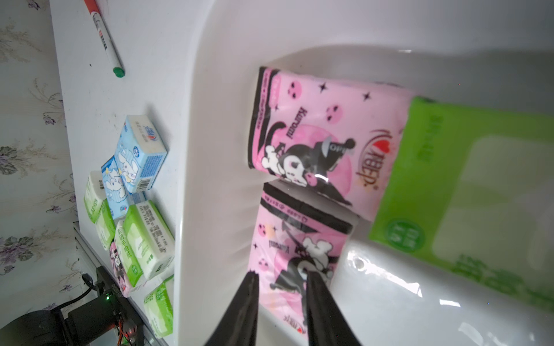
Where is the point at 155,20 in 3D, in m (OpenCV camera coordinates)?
(-0.123, -0.144, 0.196)

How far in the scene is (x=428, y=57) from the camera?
3.38 inches

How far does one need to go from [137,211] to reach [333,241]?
0.793 feet

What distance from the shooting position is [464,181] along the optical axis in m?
0.06

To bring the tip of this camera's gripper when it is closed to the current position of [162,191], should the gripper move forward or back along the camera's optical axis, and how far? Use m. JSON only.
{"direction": "forward", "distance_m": 0.143}

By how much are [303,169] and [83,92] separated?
1.483ft

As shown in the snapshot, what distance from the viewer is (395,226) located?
7.2cm

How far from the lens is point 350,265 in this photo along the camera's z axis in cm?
12.0

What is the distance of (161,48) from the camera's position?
0.20m

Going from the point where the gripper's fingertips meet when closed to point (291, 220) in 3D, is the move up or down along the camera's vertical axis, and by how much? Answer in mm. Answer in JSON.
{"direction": "up", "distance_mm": 28}

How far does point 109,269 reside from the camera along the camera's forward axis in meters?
0.40

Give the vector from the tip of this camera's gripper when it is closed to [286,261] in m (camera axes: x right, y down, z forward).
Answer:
(0.005, -0.007, 0.006)

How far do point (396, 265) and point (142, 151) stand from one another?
23.2 cm

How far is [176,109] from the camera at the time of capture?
19.9cm

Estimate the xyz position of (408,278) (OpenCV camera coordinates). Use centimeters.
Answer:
(7.1, 5.4, 10.5)

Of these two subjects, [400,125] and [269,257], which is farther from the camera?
[269,257]

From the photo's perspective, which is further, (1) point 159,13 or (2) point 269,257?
(1) point 159,13

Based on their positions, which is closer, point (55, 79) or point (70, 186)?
point (55, 79)

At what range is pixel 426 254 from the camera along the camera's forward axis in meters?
0.07

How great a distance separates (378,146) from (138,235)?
263 mm

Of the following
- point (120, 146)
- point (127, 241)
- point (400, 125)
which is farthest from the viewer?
point (127, 241)

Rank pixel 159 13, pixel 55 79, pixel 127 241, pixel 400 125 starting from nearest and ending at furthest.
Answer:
1. pixel 400 125
2. pixel 159 13
3. pixel 127 241
4. pixel 55 79

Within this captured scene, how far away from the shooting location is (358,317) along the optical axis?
122 millimetres

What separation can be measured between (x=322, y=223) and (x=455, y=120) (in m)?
0.06

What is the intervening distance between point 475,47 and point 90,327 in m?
0.57

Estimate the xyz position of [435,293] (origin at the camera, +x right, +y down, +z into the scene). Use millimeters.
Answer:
(81, 58, 99)

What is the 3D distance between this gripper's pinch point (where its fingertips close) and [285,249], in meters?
0.01
